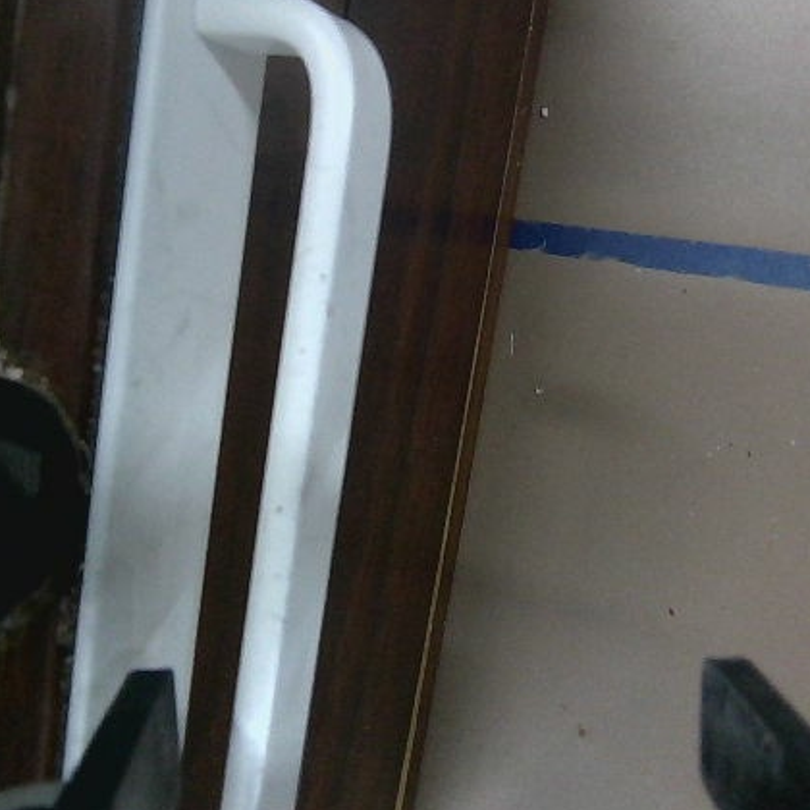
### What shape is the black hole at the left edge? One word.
Round

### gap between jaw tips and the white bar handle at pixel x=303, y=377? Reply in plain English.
roughly 6.4cm

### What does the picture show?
A white bar handle is mounted on a dark brown wood-grain panel, next to a plain greyish-brown surface with a strip of blue on it, and the dark tips of a gripper show at the bottom.

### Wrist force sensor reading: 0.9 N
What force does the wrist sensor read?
0.9 N

